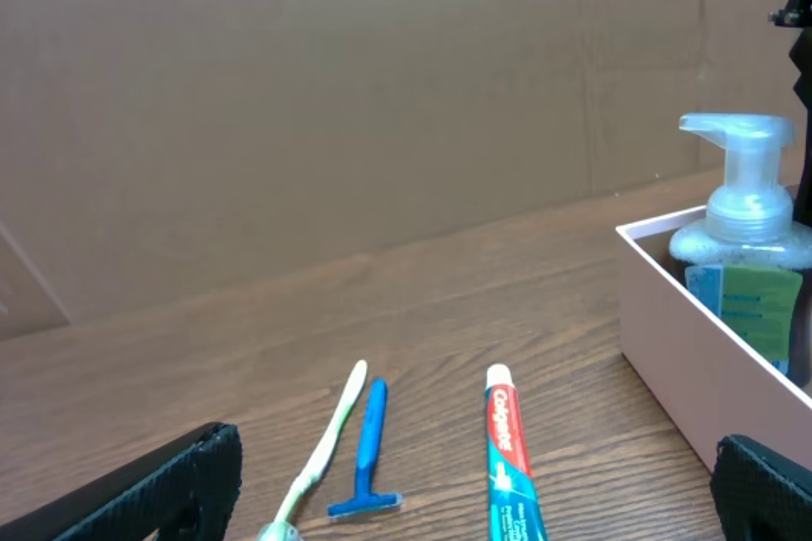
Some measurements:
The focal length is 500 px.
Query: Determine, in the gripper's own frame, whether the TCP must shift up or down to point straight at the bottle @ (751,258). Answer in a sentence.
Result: In the end effector's frame, pointing straight at the bottle @ (751,258) requires the gripper to move down.
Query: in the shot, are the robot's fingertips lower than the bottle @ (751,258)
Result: Yes.
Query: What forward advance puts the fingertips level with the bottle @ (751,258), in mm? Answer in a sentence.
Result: Counting only the direction the gripper points, the bottle @ (751,258) is ahead of the jaw tips by 165 mm.
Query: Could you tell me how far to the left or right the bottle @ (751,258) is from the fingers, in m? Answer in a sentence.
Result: The arm's lateral step to align the jaws with the bottle @ (751,258) is 0.144 m to the right.
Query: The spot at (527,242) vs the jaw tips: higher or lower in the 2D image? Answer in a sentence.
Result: The spot at (527,242) is higher in the 2D image.
